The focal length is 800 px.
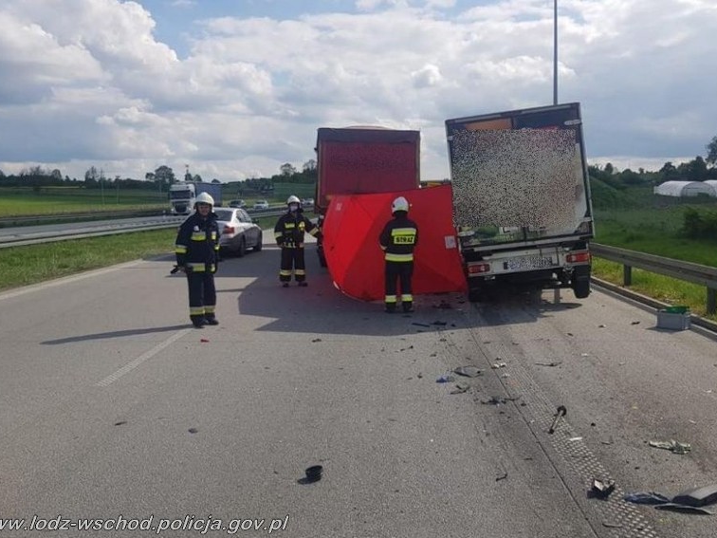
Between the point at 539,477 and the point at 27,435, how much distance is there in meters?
3.67

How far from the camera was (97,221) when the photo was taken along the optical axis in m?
52.5

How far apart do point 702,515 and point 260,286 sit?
12.8 m

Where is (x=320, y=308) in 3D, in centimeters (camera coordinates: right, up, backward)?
(-62, -64, -1295)

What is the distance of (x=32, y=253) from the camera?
24.9 metres

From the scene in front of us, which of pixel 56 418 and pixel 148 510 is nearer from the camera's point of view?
pixel 148 510

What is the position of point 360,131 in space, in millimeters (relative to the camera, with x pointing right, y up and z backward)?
(59, 3372, -19720)

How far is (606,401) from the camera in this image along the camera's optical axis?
6.74 meters

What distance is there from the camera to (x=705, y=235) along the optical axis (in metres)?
30.0

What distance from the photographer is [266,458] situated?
17.5 ft

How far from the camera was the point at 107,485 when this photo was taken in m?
4.87

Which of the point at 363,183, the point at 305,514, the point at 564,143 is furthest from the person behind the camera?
the point at 363,183

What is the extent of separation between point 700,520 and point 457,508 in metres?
1.30

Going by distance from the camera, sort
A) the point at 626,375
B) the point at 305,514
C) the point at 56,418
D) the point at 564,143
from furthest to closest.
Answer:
the point at 564,143
the point at 626,375
the point at 56,418
the point at 305,514

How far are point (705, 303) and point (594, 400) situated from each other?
669 centimetres

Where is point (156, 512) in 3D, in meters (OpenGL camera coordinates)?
(-1.11, -1.34, -4.45)

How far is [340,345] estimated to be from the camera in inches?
379

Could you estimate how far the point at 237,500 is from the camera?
4.61 meters

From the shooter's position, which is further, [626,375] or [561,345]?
[561,345]

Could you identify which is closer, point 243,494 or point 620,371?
point 243,494

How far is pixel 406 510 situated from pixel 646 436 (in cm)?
223

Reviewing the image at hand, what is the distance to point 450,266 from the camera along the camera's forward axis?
1382 cm

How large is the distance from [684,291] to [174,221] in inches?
1420
